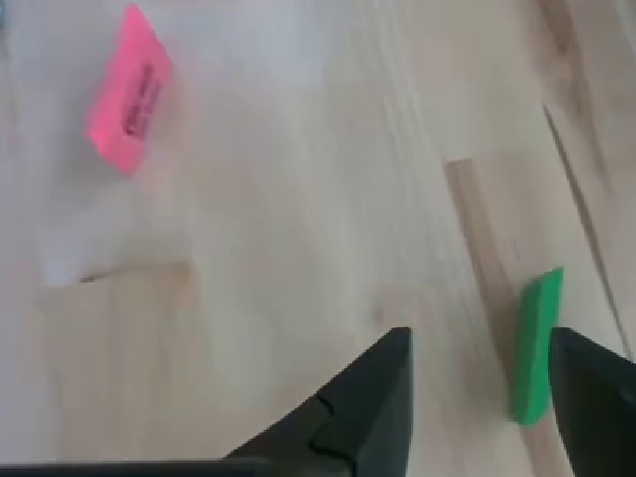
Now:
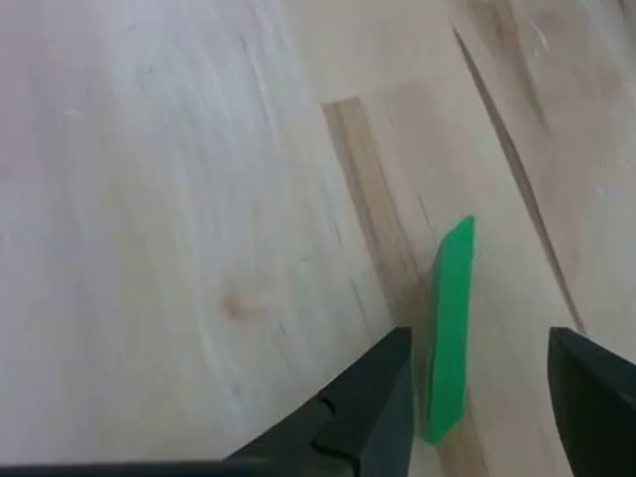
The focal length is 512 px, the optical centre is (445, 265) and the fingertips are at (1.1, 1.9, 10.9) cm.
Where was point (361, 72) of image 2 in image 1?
[474, 137]
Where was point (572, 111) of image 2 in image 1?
[631, 178]
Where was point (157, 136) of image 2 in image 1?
[322, 181]
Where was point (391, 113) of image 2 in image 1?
[494, 173]
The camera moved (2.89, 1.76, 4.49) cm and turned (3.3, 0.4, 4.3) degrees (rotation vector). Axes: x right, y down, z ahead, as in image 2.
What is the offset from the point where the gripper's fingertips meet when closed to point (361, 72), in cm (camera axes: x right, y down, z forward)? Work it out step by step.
In image 1: (474, 137)
Lens distortion: small
With the camera's turn undone = (474, 137) rotated by (-3.3, -0.4, -4.3) degrees = (462, 166)
Shift in x = 462 − 361 = 101 px
Pixels from centre = 462 − 445 = 17 px
Depth = (focal length × move right − pixels from centre × move ahead) / shift = (512 × 2.89 − 17 × 4.49) / 101 = (1479.68 − 76.33) / 101 = 1403.35 / 101 = 13.9 cm
Right of the camera = (x − centre x) × depth / focal length = (361 − 445) × 13.9 / 512 = -2.3 cm
Down from the camera = (y − centre y) × depth / focal length = (72 − 265) × 13.9 / 512 = -5.2 cm
Offset = (right, down, depth) − fingertips = (-2.3, -5.2, 13.9) − (1.1, 1.9, 10.9) = (-3.4, -7.1, 3.0) cm
Is that point where the fingertips would close? no
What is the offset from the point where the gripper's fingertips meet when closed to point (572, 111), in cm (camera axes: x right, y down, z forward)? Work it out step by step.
In image 1: (631, 178)
Lens distortion: small
With the camera's turn undone = (631, 178) rotated by (-3.3, -0.4, -4.3) degrees = (619, 195)
Shift in y = 195 − 111 = 84 px
Pixels from centre = 195 − 265 = -70 px
Depth = (focal length × move down − pixels from centre × move ahead) / shift = (512 × 1.76 − (-70) × 4.49) / 84 = (901.12 − (-314.3)) / 84 = 1215.42 / 84 = 14.5 cm
Right of the camera = (x − centre x) × depth / focal length = (572 − 445) × 14.5 / 512 = 3.6 cm
Down from the camera = (y − centre y) × depth / focal length = (111 − 265) × 14.5 / 512 = -4.4 cm
Offset = (right, down, depth) − fingertips = (3.6, -4.4, 14.5) − (1.1, 1.9, 10.9) = (2.5, -6.3, 3.6) cm
Is that point where the fingertips would close? no
